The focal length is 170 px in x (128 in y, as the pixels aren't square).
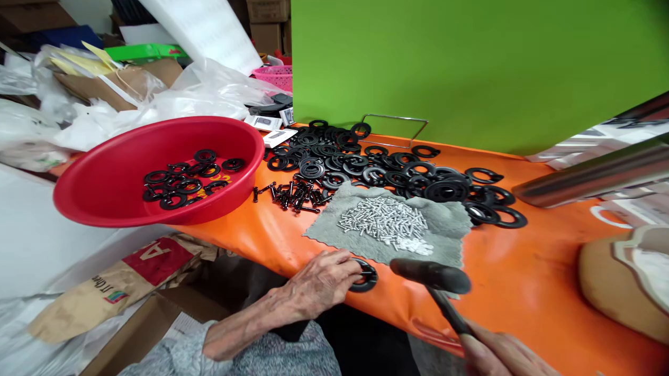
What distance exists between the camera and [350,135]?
0.508 metres

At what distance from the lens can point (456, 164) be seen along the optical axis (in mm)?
509

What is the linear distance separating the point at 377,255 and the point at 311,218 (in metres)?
0.132

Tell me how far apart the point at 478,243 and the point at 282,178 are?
0.383 meters

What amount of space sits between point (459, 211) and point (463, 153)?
0.829 ft

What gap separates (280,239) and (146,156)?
1.310ft

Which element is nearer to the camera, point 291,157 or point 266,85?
point 291,157

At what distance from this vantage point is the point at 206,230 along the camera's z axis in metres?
0.265

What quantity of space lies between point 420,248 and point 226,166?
1.484 ft

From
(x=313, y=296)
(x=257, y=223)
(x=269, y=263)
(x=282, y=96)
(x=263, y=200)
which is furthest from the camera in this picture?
(x=282, y=96)

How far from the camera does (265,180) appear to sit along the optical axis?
15.04 inches

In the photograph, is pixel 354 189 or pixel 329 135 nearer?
pixel 354 189

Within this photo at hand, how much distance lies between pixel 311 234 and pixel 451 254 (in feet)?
0.735

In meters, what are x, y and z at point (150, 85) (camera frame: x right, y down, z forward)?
(-0.489, -0.378, 0.319)

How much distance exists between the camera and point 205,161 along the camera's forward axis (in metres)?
0.364

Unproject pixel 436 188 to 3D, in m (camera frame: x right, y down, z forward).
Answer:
(0.187, 0.001, 0.408)

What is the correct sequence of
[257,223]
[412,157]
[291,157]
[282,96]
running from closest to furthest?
[257,223], [291,157], [412,157], [282,96]

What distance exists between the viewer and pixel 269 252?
0.266m

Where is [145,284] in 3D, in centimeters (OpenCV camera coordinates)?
(-56.4, 40.0, 35.2)

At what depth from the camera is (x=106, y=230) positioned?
0.349m

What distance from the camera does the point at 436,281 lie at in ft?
0.600

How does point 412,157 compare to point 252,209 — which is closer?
point 252,209

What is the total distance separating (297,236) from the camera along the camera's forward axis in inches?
11.71
